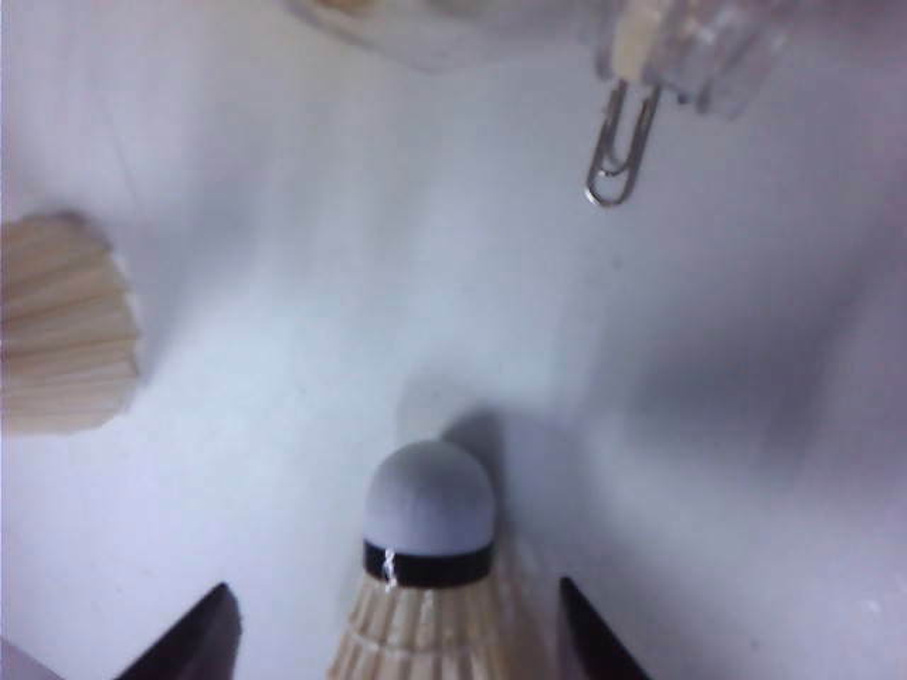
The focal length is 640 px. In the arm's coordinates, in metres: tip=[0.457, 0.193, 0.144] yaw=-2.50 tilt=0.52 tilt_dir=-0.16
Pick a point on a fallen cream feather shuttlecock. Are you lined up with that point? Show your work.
Fallen cream feather shuttlecock: at (427, 568)
Where the gripper would land: (486, 495)
Gap right in the image ≈ -0.009 m
Gap up in the image ≈ -0.012 m
Image right, in the arm's axes = (cos(yaw), sin(yaw)) = (cos(-2.50), sin(-2.50)) = (-0.801, -0.598)
Image up, in the arm's axes = (-sin(yaw), cos(yaw)) = (0.598, -0.801)
Move = gap right × image right + gap up × image up = -0.009 × (-0.801, -0.598) + (-0.012) × (0.598, -0.801) = (0.000, 0.015) m
New position = tip + move = (0.457, 0.193) + (0.000, 0.015) = (0.457, 0.208) m
Length of the move = √(0.000² + 0.015²) = 0.015 m
Lined up (within 0.02 m)? 0.015 < 0.02, so yes
